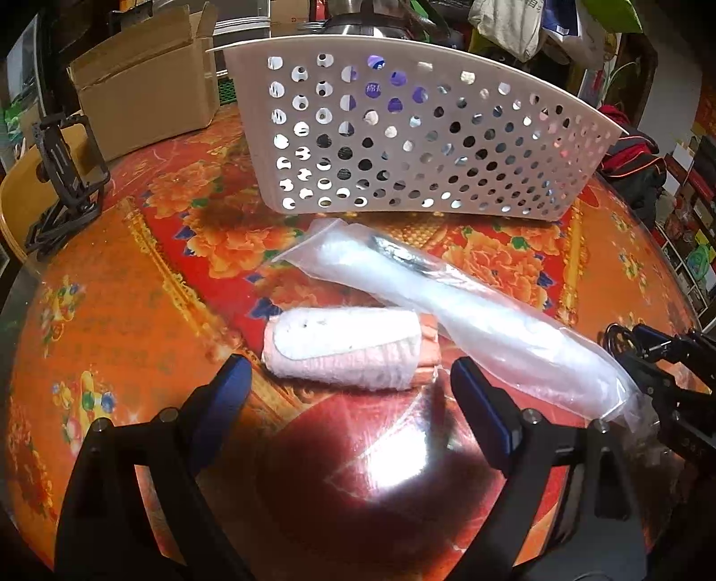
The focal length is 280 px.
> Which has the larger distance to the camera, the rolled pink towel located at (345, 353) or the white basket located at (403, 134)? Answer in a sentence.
Between the rolled pink towel located at (345, 353) and the white basket located at (403, 134), the object deeper in the scene is the white basket.
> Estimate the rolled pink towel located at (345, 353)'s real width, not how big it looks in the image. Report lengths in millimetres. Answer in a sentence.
In reality, the rolled pink towel located at (345, 353) is 33mm wide.
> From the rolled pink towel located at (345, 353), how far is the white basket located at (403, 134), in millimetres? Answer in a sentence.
The rolled pink towel located at (345, 353) and the white basket located at (403, 134) sit about 113mm from each other.
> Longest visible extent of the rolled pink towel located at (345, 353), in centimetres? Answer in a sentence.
The overall length of the rolled pink towel located at (345, 353) works out to 7.1cm.
